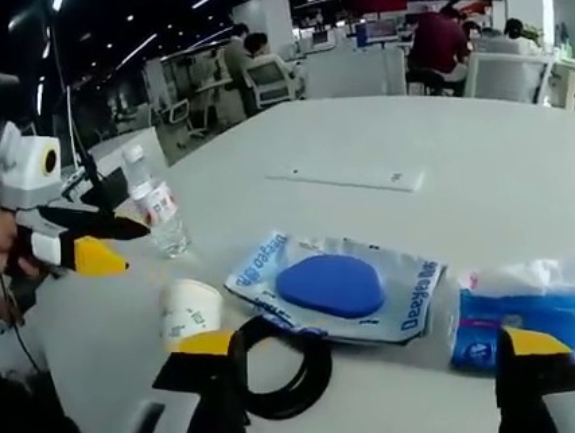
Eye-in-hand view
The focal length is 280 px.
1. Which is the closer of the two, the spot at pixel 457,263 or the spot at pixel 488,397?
the spot at pixel 488,397
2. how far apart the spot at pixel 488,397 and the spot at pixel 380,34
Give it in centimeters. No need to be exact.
about 332 cm
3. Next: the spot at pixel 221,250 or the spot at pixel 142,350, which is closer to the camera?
the spot at pixel 142,350
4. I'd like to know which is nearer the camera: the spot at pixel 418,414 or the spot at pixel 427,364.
the spot at pixel 418,414
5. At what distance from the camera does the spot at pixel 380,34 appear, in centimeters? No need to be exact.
about 255 cm
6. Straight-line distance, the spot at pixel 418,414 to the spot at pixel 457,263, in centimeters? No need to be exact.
about 18 cm
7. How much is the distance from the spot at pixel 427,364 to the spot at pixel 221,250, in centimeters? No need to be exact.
about 32 cm
